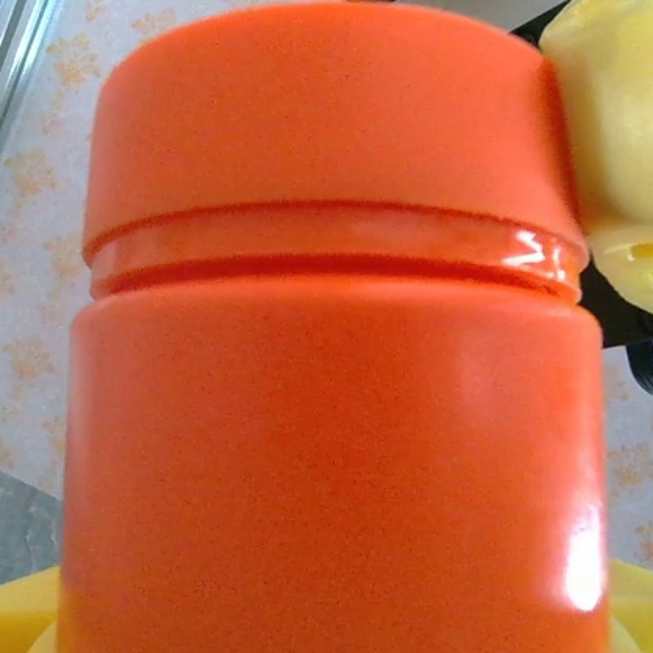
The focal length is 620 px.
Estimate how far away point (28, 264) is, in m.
0.65
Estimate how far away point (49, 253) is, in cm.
65.0
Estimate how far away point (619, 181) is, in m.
0.06
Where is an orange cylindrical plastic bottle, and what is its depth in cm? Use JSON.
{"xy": [333, 480], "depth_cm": 4.9}
